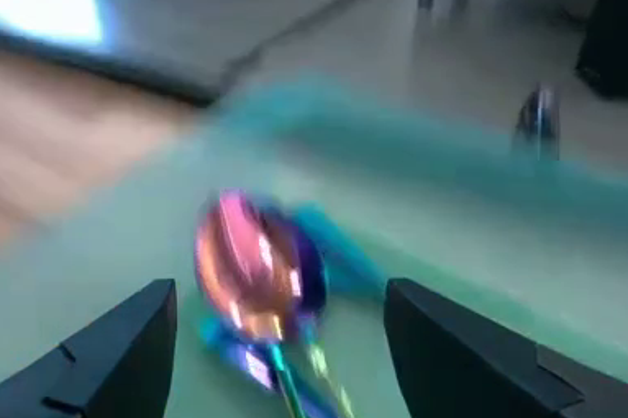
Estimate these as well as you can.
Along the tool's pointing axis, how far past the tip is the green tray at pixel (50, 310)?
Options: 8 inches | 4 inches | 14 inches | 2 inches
4 inches
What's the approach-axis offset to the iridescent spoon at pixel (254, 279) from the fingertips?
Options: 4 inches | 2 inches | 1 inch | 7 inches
4 inches
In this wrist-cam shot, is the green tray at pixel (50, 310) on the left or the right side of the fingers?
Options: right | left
left
